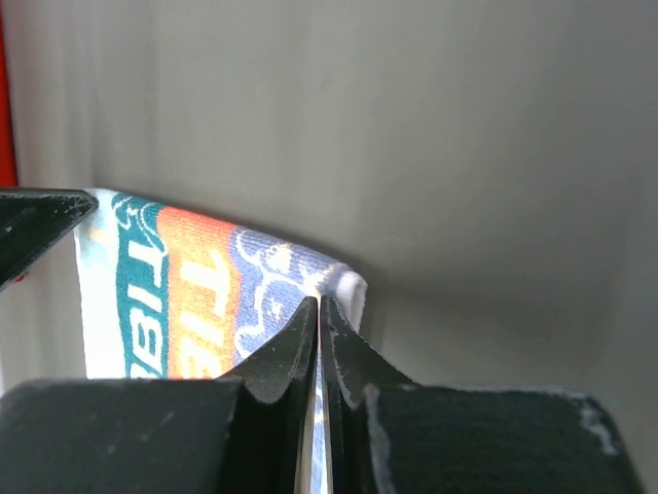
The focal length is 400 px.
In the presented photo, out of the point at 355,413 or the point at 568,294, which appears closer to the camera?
the point at 355,413

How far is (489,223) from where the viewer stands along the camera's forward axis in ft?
0.392

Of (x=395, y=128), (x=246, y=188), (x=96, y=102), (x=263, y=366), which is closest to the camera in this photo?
(x=263, y=366)

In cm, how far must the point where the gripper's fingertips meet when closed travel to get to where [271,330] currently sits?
3.8

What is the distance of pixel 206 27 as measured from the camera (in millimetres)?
192

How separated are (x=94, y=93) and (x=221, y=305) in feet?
0.641

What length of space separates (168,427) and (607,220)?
11.0 centimetres

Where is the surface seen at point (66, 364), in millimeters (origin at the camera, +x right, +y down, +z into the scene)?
(-266, 116, 404)

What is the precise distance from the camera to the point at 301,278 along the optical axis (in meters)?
0.158

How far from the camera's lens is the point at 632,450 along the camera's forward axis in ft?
0.338

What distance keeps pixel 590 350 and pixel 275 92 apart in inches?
5.72

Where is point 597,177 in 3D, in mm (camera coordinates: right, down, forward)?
(68, -18, 101)

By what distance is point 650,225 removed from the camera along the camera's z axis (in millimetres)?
95

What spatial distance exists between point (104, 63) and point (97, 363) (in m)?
0.224

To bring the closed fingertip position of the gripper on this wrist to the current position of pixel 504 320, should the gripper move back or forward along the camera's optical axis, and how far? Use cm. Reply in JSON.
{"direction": "back", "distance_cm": 2.9}

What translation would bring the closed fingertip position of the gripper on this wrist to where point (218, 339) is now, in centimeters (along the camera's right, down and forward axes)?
(-5.2, 2.5, 5.5)

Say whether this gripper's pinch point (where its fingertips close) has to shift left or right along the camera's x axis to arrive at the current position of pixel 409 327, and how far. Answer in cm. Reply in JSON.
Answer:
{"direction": "right", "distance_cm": 3.2}

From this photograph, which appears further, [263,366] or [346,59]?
[346,59]

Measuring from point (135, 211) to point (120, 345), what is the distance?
0.106 meters

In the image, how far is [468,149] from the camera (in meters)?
0.121

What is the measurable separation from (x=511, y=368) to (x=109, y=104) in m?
0.283

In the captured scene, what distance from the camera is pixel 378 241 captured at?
145mm

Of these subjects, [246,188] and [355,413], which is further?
[246,188]

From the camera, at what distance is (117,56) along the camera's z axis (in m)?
0.251

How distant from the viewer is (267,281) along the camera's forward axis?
0.175 meters

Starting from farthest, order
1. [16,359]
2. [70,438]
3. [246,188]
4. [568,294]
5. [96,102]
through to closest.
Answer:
[16,359] > [96,102] > [246,188] > [568,294] > [70,438]

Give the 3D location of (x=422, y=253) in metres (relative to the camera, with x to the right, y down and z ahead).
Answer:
(0.031, 0.001, 0.135)
